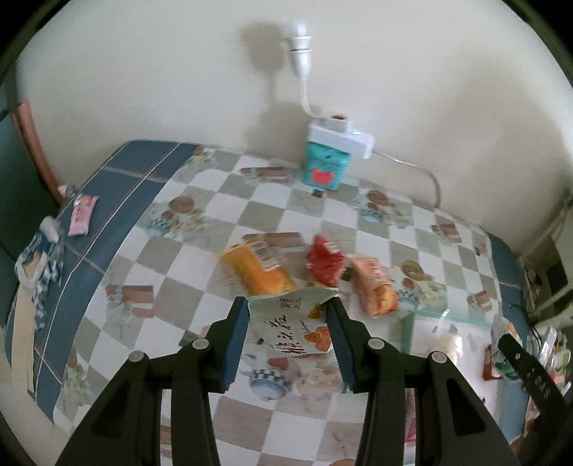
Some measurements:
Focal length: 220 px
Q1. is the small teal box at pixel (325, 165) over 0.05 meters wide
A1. yes

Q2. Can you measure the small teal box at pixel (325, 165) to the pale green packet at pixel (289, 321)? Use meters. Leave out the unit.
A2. 0.319

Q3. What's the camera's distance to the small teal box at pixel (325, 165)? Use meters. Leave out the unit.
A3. 0.370

